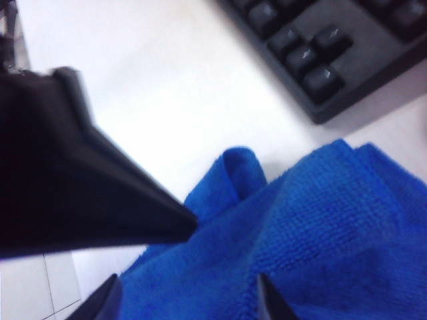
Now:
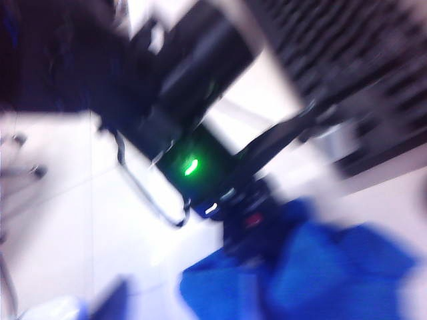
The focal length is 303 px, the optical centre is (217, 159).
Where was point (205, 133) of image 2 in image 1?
moved
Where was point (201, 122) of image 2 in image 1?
moved
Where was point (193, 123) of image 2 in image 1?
moved
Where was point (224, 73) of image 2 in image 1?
moved
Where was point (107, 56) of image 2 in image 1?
moved
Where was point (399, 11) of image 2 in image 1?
out of view
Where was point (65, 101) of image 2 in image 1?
moved
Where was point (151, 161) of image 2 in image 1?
out of view
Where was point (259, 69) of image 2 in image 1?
out of view
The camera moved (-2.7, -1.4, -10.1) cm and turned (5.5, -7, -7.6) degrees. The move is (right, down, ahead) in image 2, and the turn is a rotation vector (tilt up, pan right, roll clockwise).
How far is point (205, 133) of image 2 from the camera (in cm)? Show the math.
In image 1: it moved, so can't triangulate
Depth ≈ 22.8 cm
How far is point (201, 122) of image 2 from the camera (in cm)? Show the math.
In image 1: it moved, so can't triangulate
Depth ≈ 23.2 cm
